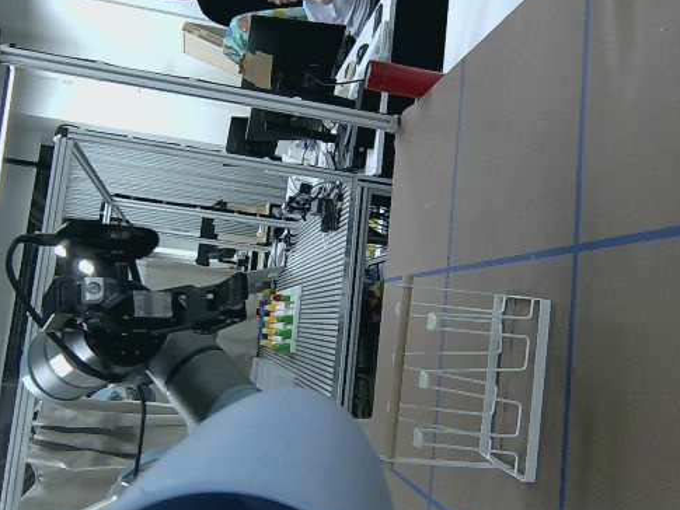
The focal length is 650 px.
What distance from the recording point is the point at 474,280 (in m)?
1.041

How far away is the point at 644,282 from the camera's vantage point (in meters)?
0.641

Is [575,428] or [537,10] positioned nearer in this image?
[575,428]

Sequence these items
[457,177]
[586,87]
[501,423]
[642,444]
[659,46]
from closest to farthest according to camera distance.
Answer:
[642,444] < [659,46] < [586,87] < [501,423] < [457,177]

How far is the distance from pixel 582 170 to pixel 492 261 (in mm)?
247

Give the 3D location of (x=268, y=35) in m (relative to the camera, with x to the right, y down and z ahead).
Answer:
(-0.240, -0.739, 2.176)

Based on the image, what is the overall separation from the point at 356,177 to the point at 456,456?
1.271 m

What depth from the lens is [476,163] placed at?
3.574 feet

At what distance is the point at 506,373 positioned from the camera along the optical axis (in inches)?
35.23

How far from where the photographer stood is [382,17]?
7.544ft

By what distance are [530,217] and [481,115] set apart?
0.281 meters

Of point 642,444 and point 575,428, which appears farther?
point 575,428

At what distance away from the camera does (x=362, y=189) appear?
2.149m

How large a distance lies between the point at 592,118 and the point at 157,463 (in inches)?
29.11

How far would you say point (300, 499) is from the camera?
0.127m

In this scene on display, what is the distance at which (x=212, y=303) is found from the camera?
0.566m

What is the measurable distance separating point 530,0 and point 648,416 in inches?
25.03

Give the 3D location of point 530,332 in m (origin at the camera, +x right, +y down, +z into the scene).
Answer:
(0.248, 0.101, 0.841)

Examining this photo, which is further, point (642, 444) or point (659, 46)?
point (659, 46)

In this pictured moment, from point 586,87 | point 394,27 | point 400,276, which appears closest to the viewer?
point 586,87

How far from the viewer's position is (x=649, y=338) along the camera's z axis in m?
0.625

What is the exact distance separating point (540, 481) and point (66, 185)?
1.782m

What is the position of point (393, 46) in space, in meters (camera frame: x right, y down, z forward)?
(0.181, -0.705, 2.186)
